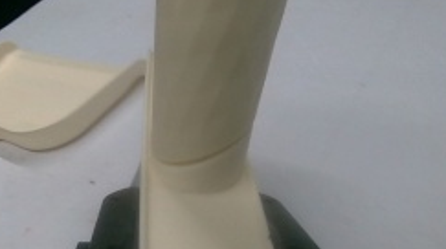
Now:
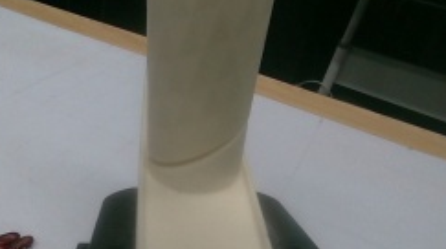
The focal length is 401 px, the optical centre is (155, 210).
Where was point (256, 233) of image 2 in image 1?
moved
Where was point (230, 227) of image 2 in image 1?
moved
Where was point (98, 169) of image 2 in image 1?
[334, 132]
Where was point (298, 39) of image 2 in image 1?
out of view
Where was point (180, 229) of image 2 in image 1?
moved
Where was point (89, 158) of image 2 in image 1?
[313, 121]
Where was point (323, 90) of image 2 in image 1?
out of view
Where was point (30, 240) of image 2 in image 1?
out of view
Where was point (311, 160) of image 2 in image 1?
out of view
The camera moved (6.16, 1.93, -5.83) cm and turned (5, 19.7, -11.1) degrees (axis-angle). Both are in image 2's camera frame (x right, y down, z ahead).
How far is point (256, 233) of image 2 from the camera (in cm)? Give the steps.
Match in image 1: it moved, so can't triangulate
Depth ≈ 8.7 cm
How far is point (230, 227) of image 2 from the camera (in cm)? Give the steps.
Match in image 1: it moved, so can't triangulate
Depth ≈ 8.8 cm
